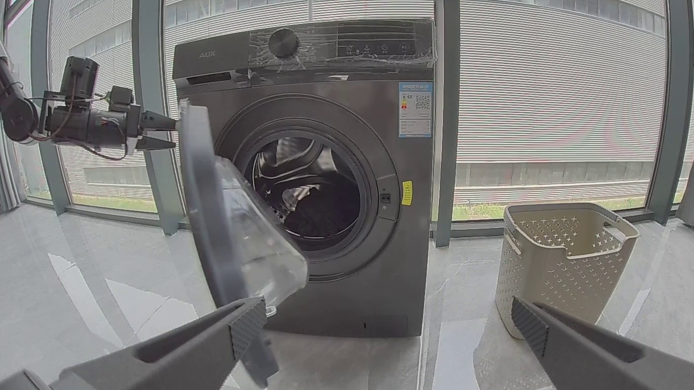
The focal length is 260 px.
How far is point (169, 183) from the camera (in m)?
1.215
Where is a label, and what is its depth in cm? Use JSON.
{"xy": [413, 94], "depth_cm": 50.1}
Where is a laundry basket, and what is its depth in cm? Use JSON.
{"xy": [566, 255], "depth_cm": 54.4}
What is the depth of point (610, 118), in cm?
111.7
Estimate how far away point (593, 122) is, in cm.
112.5
